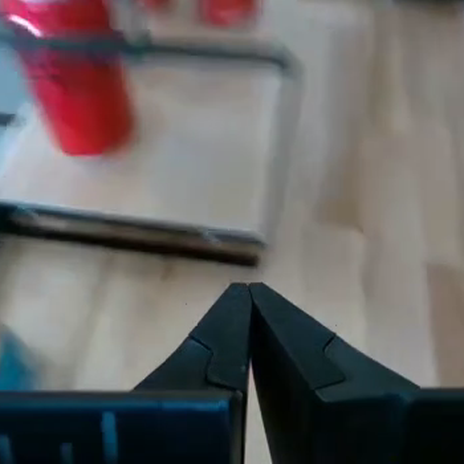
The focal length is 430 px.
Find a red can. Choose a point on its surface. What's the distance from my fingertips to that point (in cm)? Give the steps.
Where the fingertips would meet: at (250, 304), depth ≈ 11.0 cm
Red can: at (222, 12), depth ≈ 39.8 cm
Ahead = object depth − fingertip depth = 39.8 − 11.0 = 28.8 cm
Right of the fingertips ≈ 0.0 cm
Down from the fingertips ≈ -22.1 cm
Total distance = √(ahead² + right² + down²) = √(28.8² + 0.0² + (-22.1)²) = 36.3 cm
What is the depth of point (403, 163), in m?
0.37
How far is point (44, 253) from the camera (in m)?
0.33
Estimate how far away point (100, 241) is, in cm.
33.1
